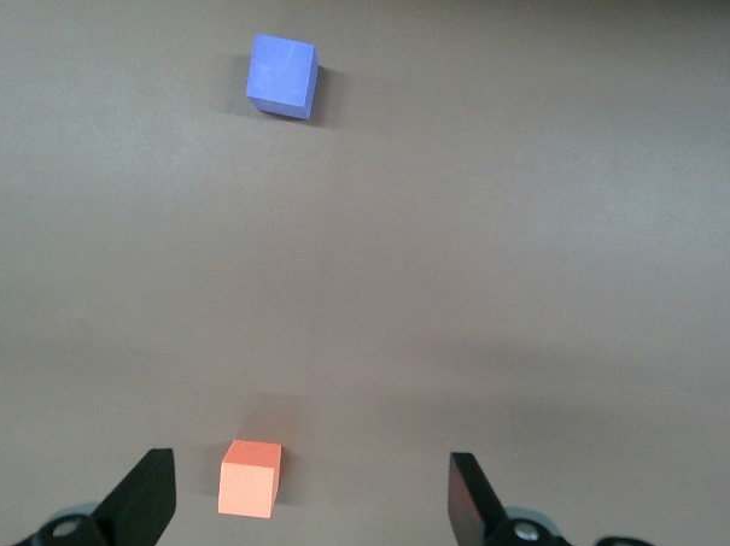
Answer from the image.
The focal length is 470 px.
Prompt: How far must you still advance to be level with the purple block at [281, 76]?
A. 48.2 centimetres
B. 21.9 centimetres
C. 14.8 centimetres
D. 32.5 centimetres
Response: D

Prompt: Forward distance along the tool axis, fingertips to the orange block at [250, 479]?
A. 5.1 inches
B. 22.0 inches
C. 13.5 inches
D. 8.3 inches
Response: C

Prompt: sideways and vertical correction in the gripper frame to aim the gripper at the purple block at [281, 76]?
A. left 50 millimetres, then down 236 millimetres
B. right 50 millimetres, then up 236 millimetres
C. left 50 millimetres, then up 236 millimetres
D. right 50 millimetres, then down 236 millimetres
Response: C

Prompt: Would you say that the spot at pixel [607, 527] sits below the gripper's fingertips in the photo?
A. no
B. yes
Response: B

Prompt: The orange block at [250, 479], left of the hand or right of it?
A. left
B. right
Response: A

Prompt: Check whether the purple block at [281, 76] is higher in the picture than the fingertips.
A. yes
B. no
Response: A

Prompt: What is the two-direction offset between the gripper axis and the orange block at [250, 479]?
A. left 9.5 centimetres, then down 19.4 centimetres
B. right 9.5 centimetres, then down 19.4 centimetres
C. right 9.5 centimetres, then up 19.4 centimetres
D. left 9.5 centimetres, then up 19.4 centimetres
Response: A

